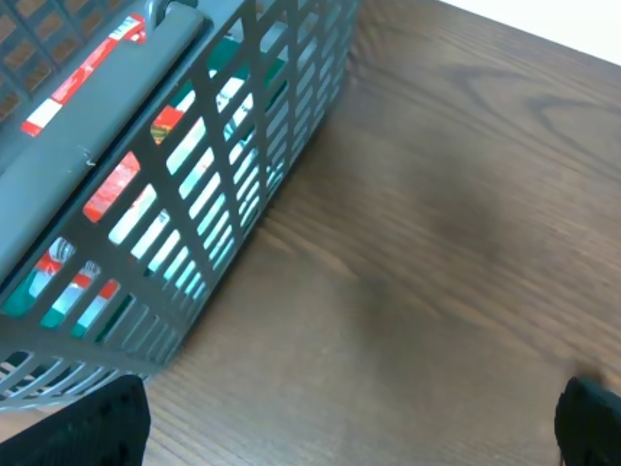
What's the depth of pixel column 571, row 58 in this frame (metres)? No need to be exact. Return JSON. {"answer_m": 0.49}
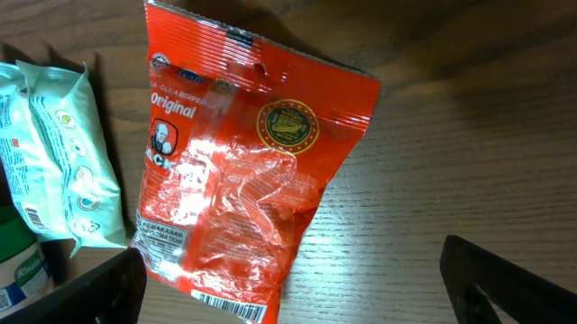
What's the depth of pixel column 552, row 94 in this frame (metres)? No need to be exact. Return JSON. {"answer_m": 0.13}
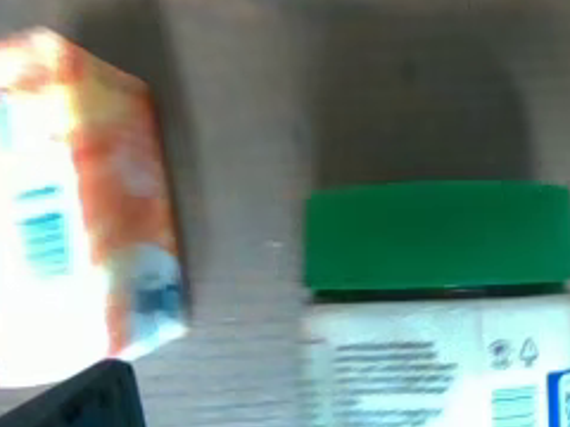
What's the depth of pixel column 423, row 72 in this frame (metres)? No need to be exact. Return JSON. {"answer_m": 0.22}
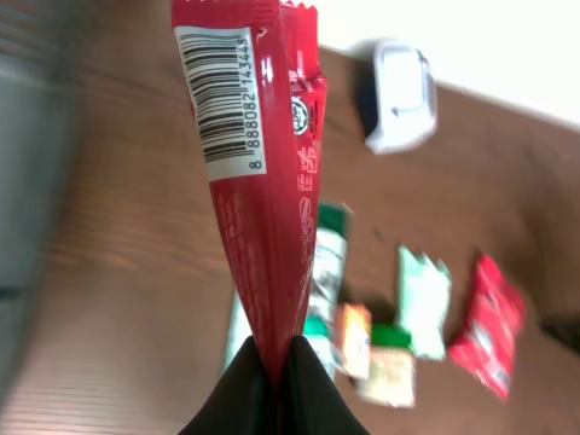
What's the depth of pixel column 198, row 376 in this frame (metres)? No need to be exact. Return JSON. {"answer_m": 0.43}
